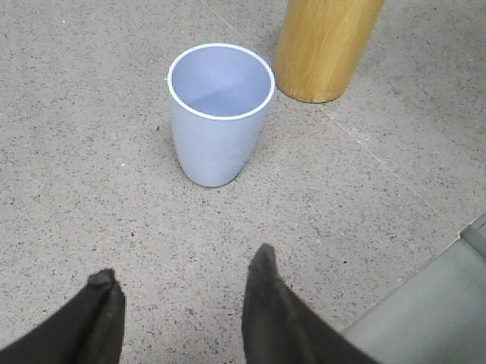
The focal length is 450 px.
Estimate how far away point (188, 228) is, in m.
0.384
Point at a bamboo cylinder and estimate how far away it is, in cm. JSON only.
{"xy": [325, 32], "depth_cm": 39.7}
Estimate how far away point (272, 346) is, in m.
0.102
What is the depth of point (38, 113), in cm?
44.7
